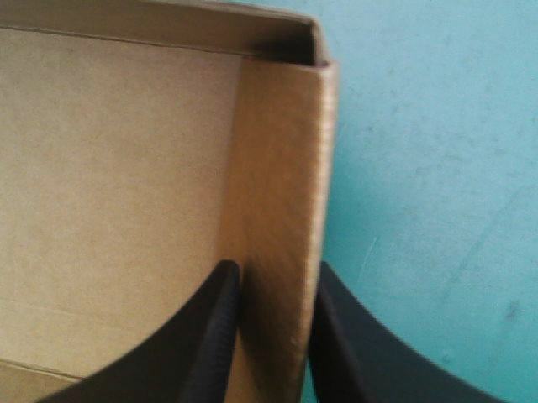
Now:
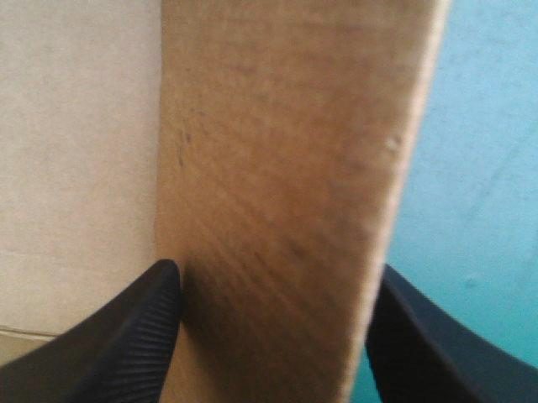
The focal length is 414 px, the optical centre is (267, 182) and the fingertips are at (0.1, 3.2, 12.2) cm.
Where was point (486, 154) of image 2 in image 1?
[452, 247]
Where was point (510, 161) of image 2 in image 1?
[473, 253]
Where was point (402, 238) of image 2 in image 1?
[385, 315]
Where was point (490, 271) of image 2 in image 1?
[463, 349]
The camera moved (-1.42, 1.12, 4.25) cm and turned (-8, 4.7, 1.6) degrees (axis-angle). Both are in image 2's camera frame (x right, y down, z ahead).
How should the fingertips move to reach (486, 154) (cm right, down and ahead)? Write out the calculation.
In image 1: (452, 247)
Lens distortion: small
Without the rotation = (452, 247) rotated by (8, -4.7, -1.6) degrees = (412, 183)
Parallax in x = 412 - 486 = -74 px
Pixels from centre = 412 - 267 = 145 px
Depth = (focal length * move right - pixels from centre * move ahead) / parallax = (414 * (-1.42) - 145 * 4.25) / (-74) = (-587.88 - 616.25) / (-74) = -1204.13 / (-74) = 16.3 cm
Right of the camera = (x - centre x) * depth / focal length = (486 - 267) * 16.3 / 414 = 8.6 cm
Down from the camera = (y - centre y) * depth / focal length = (154 - 182) * 16.3 / 414 = -1.1 cm
Offset = (right, down, depth) - fingertips = (8.6, -1.1, 16.3) - (0.1, 3.2, 12.2) = (8.5, -4.3, 4.1) cm
Between the fingers? no
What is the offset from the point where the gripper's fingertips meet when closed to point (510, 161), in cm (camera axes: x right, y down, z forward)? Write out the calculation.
In image 1: (473, 253)
Lens distortion: small
Without the rotation = (473, 253) rotated by (8, -4.7, -1.6) degrees = (431, 188)
Parallax in x = 431 - 510 = -79 px
Pixels from centre = 431 - 267 = 164 px
Depth = (focal length * move right - pixels from centre * move ahead) / parallax = (414 * (-1.42) - 164 * 4.25) / (-79) = (-587.88 - 697) / (-79) = -1284.88 / (-79) = 16.3 cm
Right of the camera = (x - centre x) * depth / focal length = (510 - 267) * 16.3 / 414 = 9.6 cm
Down from the camera = (y - centre y) * depth / focal length = (161 - 182) * 16.3 / 414 = -0.8 cm
Offset = (right, down, depth) - fingertips = (9.6, -0.8, 16.3) - (0.1, 3.2, 12.2) = (9.5, -4.0, 4.1) cm
Between the fingers? no
